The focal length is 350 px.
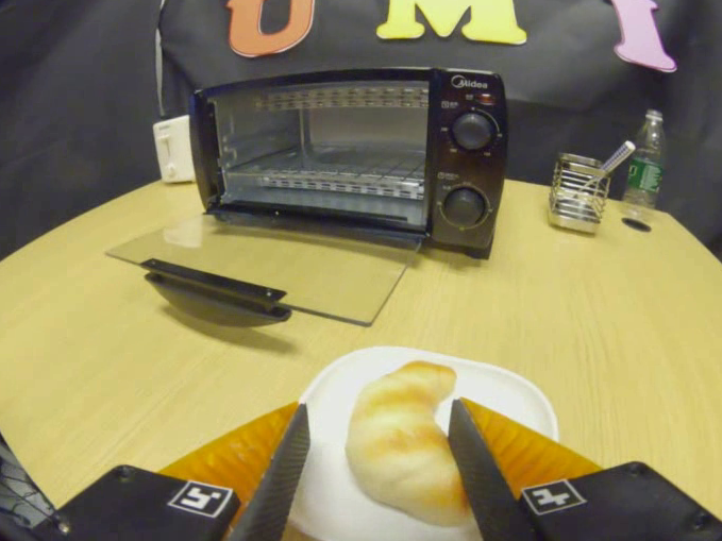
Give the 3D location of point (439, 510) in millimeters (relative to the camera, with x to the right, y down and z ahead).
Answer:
(31, 111, 103)

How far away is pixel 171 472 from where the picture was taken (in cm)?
7.9

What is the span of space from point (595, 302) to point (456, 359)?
174 millimetres

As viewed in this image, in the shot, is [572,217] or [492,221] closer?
[492,221]

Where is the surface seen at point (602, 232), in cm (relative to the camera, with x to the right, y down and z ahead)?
(36.7, -6.9, 42.5)

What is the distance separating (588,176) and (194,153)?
20.73 inches

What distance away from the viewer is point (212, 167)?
1.212 feet

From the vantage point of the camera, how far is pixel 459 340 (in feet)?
0.777

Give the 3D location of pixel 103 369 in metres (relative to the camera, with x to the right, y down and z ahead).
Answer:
(-0.204, 0.086, 0.201)

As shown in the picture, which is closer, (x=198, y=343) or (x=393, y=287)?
(x=198, y=343)

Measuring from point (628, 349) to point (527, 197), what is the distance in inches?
16.84

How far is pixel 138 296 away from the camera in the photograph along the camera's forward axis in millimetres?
295

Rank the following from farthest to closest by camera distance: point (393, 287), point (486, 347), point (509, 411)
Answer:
1. point (393, 287)
2. point (486, 347)
3. point (509, 411)

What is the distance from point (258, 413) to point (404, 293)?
169 millimetres

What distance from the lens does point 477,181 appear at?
0.289m

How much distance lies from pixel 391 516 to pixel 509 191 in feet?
2.024

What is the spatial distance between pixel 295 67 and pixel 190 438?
0.884m

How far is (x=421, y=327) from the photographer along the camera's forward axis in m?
0.254

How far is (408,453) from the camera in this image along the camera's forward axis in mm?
123

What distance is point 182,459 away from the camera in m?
0.088

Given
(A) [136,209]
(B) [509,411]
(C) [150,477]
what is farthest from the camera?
(A) [136,209]

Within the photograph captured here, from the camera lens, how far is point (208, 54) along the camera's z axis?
69.5 cm
